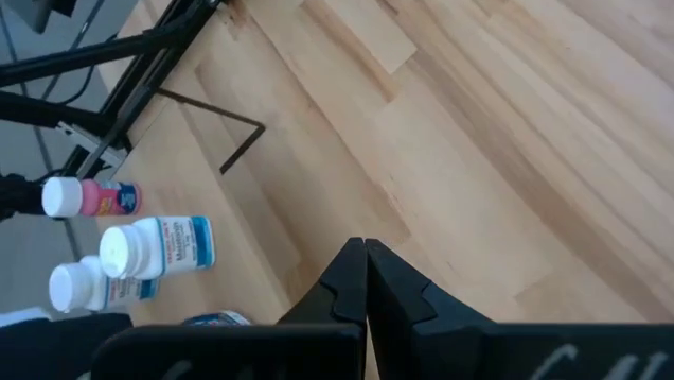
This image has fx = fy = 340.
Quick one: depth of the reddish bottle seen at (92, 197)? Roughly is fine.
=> 13 in.
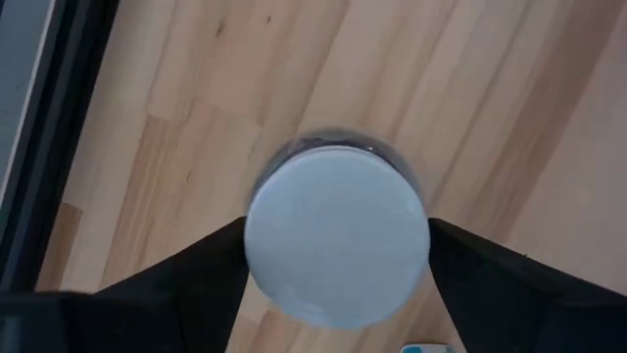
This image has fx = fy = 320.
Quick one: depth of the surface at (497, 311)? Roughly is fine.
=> 3 in.
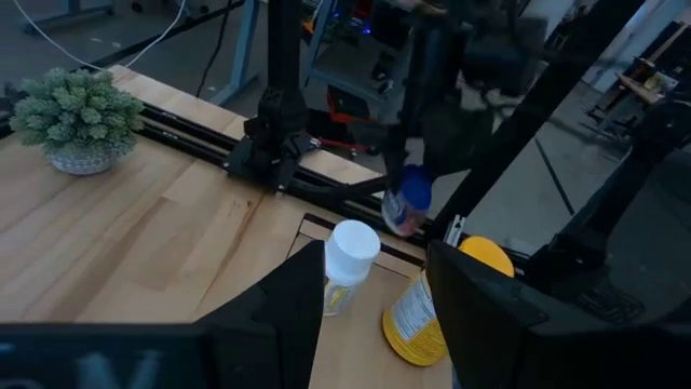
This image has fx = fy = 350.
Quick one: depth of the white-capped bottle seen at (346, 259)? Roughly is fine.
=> 12 in.
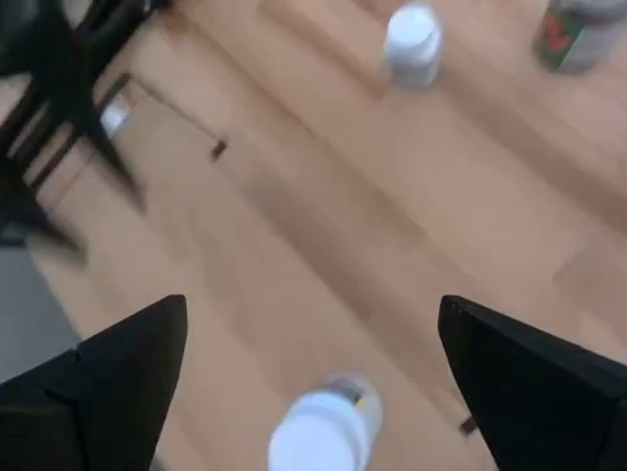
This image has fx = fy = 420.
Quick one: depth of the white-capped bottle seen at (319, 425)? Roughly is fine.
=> 9 in.
